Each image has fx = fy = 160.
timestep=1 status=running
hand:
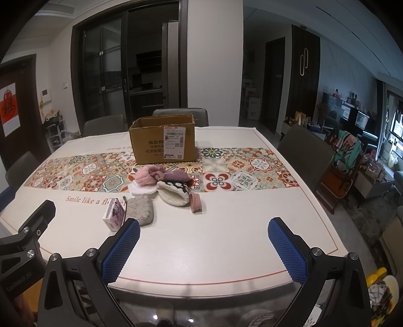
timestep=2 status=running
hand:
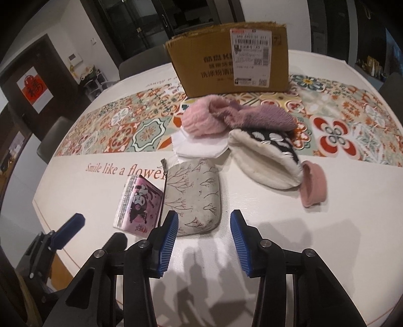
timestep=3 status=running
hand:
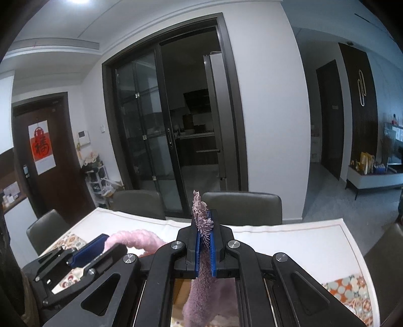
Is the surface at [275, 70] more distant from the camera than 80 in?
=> No
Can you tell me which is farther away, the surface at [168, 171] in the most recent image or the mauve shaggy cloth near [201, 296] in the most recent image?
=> The surface at [168, 171] in the most recent image
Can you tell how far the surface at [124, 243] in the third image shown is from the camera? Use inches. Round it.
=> 5 in
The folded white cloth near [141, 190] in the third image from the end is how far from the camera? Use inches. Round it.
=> 17 in
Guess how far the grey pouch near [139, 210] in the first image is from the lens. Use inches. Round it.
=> 14 in
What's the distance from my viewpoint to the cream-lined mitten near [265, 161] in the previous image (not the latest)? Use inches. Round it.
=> 7 in
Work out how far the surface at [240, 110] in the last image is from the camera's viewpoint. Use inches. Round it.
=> 46 in
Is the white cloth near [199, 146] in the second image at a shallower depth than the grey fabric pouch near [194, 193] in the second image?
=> No
